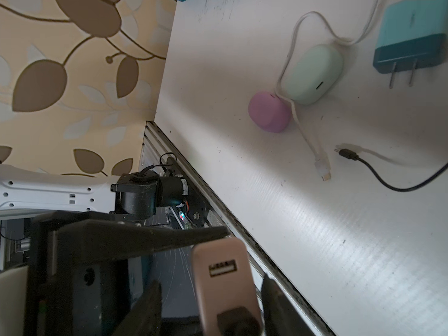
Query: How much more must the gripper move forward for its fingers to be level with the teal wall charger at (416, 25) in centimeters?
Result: 12.0
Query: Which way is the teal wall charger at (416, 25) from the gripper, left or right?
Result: right
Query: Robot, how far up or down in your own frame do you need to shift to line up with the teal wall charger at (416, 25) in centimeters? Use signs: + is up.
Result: +11.5
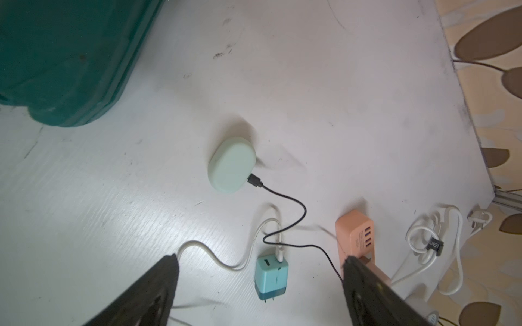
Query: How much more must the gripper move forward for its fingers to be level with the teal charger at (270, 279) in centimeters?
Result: 8.5
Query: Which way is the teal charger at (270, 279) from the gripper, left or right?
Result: right
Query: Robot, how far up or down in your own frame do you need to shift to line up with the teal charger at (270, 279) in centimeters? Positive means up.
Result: -14.7
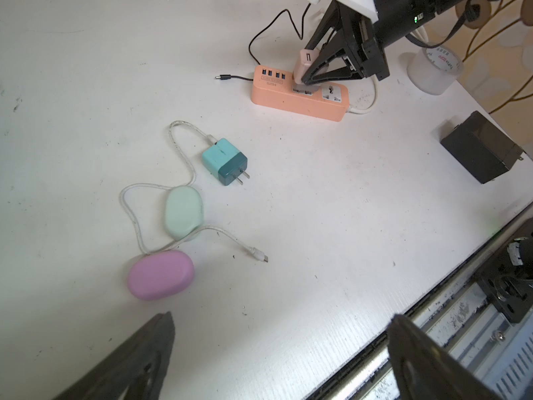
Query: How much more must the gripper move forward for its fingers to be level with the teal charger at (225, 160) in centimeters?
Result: 20.6
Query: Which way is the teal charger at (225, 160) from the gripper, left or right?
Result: left
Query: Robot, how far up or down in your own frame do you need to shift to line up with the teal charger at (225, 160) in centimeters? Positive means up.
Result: +0.3
